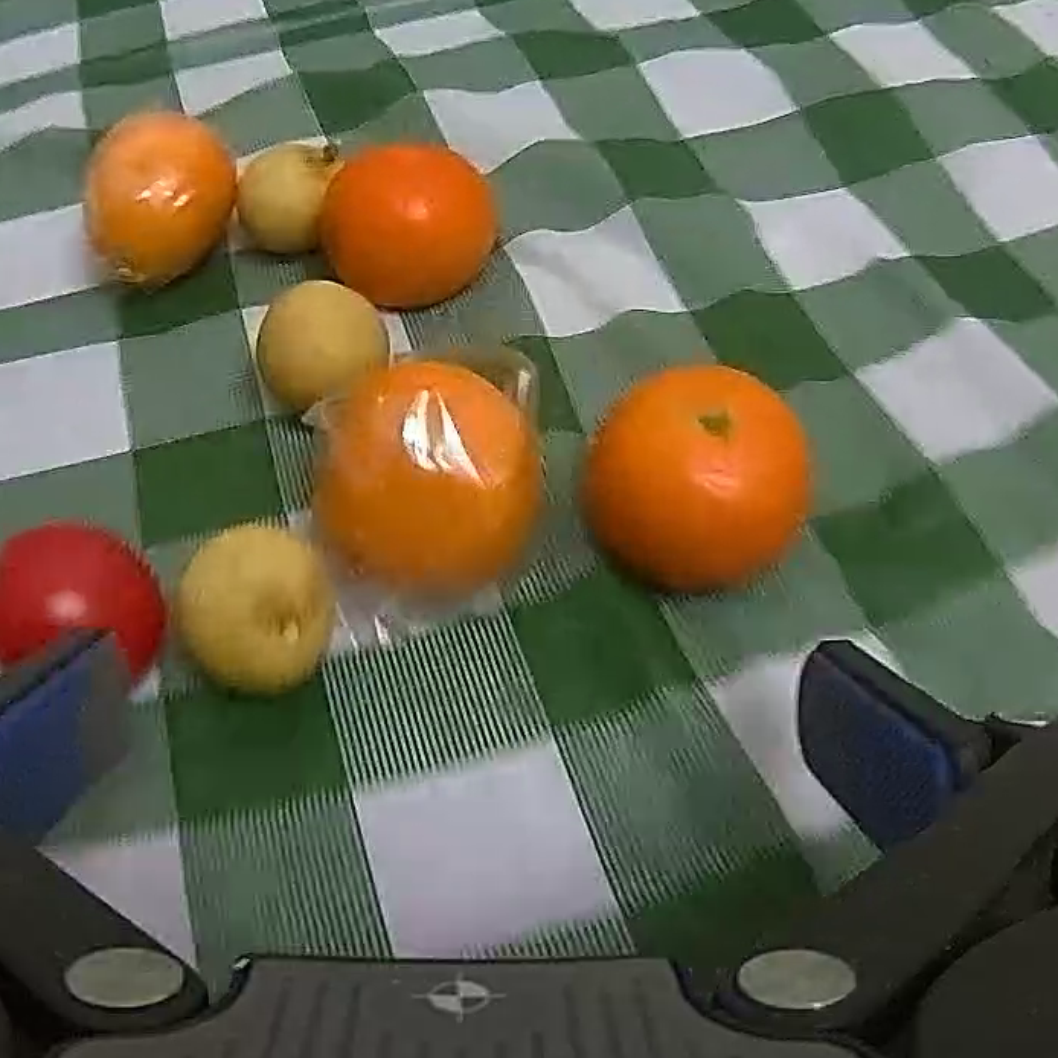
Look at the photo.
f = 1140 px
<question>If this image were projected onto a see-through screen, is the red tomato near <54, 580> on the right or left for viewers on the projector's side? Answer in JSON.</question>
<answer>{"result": "left"}</answer>
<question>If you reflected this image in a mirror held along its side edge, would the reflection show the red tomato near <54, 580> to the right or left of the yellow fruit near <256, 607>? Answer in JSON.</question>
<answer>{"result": "right"}</answer>
